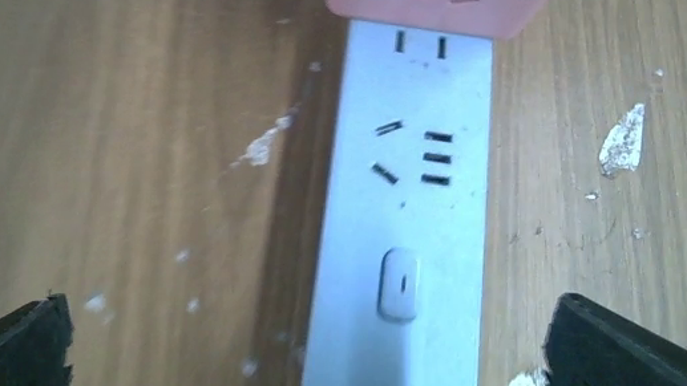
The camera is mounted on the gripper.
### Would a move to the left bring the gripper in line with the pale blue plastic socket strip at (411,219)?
No.

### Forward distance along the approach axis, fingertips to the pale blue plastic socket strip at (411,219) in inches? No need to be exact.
About 2 in.

